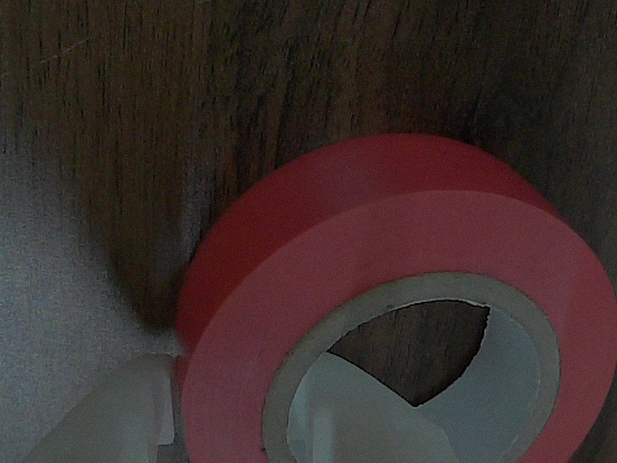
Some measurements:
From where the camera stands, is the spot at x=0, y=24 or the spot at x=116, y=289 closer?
The spot at x=0, y=24
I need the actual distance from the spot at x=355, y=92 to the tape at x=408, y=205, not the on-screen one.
1.7 centimeters
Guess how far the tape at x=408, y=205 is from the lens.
7.4 centimeters
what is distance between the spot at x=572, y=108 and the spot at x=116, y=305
8.0 centimeters
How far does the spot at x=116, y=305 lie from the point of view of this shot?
8.8 centimeters
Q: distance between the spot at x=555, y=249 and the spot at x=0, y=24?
8.2 centimeters
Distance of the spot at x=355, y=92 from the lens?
7.9 centimeters
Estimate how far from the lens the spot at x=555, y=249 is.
8.1 centimeters
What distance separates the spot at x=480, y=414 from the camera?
10.6 centimeters
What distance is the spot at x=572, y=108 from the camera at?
8.9 centimeters
